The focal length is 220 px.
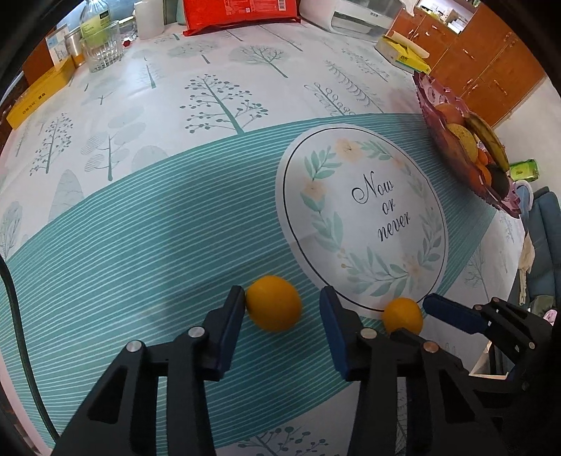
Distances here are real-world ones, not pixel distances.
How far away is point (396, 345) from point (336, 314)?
0.03 meters

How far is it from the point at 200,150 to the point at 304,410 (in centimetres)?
22.6

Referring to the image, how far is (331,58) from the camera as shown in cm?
27.9

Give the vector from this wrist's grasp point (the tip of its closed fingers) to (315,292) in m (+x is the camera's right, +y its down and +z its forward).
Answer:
(0.026, 0.004, 0.020)

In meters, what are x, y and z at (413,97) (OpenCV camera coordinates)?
(0.269, -0.281, 0.301)

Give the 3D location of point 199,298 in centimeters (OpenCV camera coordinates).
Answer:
(-5.3, 4.0, 13.4)

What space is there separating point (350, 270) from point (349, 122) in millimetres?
172

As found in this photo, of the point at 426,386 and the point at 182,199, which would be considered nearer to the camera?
the point at 426,386

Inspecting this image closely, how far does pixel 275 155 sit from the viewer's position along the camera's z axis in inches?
7.09

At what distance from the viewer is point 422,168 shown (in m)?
0.22

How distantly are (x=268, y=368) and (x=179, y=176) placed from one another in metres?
0.16

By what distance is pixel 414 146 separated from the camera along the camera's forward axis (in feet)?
0.77

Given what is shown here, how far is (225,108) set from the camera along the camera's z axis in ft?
0.62

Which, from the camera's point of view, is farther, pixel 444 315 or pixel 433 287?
pixel 433 287

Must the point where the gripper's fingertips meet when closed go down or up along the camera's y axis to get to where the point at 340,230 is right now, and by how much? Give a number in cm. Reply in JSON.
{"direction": "up", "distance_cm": 4.0}

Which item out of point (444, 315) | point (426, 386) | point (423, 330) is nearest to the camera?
point (426, 386)

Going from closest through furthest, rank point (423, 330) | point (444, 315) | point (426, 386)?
point (426, 386)
point (444, 315)
point (423, 330)

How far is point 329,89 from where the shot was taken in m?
0.24

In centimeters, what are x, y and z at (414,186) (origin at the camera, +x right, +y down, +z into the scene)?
(15.5, -6.0, 20.8)

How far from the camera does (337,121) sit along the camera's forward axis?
21.3 centimetres

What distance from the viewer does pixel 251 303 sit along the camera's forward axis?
11.7 cm

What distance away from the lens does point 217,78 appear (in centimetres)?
20.6

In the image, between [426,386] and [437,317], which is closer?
[426,386]

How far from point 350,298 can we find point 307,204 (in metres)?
0.08

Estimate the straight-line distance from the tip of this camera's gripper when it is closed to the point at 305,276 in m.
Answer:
0.03

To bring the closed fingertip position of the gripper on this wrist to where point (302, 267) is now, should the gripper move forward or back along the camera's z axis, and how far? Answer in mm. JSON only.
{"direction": "forward", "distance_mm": 23}

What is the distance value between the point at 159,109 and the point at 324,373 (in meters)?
0.29
